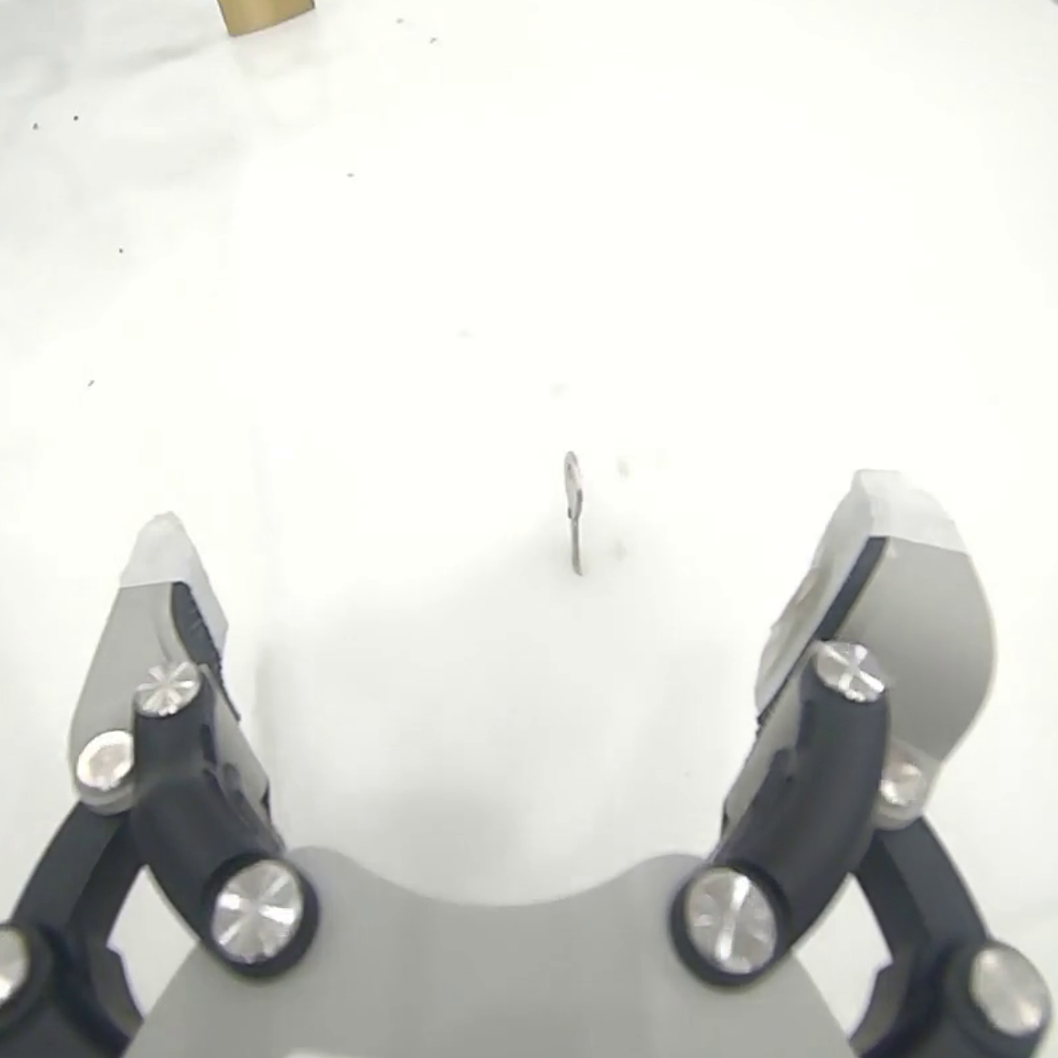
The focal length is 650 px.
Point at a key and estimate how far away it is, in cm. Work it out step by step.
Pixel: (573, 508)
Edge pixels: (570, 451), (581, 575)
Size in pixels = √((581 − 570)² + (575 − 451)²) = 124 px
Physical size ≈ 3.8 cm
Distance = focal length × physical size / size in pixels = 650 × 3.8 / 124 = 19.9 cm
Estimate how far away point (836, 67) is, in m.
0.295
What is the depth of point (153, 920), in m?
0.153
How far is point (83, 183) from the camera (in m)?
0.260
